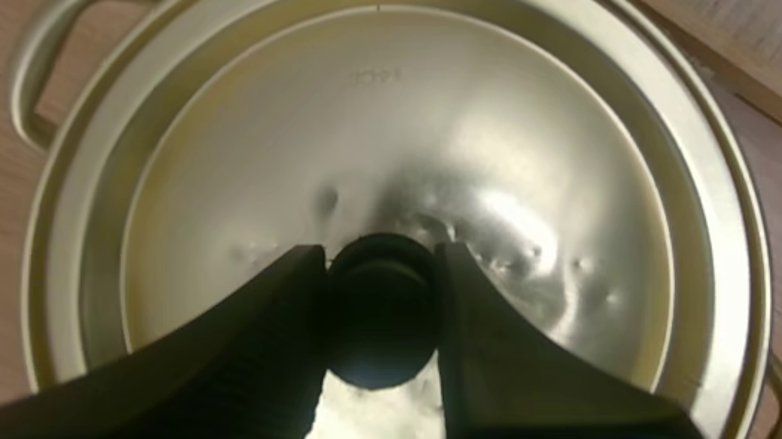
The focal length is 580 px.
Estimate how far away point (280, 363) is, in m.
0.094
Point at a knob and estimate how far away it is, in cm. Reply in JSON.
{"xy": [377, 323], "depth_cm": 11.2}
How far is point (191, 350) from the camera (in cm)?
7.6
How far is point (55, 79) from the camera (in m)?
0.225
